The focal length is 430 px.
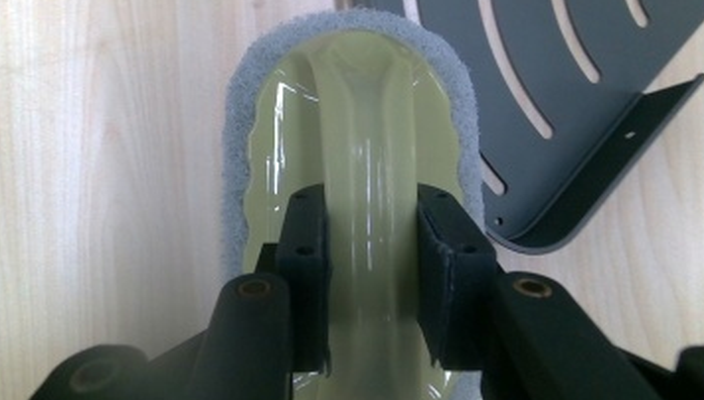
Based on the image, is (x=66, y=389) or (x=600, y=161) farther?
(x=600, y=161)

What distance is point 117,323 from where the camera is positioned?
0.217 metres

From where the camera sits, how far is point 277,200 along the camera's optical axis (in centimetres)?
11.8

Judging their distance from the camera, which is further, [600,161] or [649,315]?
[649,315]

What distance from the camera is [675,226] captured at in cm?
25.0

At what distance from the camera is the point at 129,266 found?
217 millimetres

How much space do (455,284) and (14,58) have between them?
0.808 ft

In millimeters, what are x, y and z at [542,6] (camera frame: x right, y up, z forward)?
(102, 104, 235)

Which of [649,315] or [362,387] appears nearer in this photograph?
[362,387]

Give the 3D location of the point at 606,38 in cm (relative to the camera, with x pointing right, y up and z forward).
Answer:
(13.8, 8.8, 23.9)

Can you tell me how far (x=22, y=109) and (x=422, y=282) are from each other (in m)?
0.227

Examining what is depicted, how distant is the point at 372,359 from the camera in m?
0.092

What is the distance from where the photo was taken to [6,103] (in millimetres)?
208

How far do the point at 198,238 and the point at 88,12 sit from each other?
129 mm

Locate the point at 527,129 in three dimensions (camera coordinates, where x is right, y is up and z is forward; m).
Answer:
(0.094, 0.038, 0.235)

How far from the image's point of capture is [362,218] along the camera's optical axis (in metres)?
0.091

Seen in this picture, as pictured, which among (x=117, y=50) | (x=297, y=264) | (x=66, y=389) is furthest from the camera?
(x=117, y=50)

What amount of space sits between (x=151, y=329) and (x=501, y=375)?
0.656 ft

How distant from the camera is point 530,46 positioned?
0.234 meters

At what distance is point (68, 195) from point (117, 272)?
4.7 centimetres

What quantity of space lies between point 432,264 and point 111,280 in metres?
0.194

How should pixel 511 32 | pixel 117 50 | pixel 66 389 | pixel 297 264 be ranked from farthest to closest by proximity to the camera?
pixel 511 32 > pixel 117 50 > pixel 297 264 > pixel 66 389

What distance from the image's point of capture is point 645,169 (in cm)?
24.7
